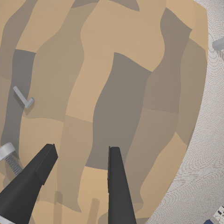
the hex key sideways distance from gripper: Left by 8 cm.
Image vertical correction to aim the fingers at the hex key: Up.
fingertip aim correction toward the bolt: Left by 11 cm; down by 3 cm.
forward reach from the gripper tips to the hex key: 4 cm.
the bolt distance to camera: 11 cm.
